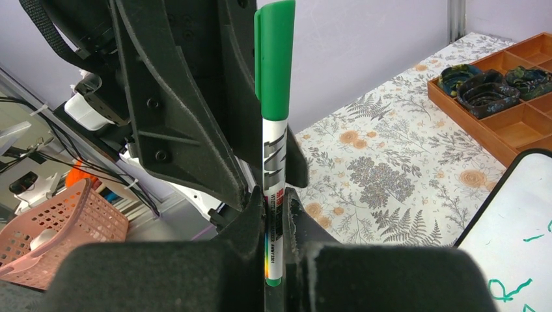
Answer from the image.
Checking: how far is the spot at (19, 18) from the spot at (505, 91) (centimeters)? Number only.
92.1
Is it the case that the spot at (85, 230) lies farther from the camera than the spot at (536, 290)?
Yes.
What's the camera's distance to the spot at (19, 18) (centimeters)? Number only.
51.5
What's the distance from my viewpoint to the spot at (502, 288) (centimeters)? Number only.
33.3
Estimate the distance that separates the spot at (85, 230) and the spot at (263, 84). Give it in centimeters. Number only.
73.7
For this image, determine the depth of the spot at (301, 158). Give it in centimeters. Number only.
13.3
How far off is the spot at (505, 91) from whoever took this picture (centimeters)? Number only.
53.2
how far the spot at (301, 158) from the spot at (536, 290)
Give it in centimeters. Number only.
34.9
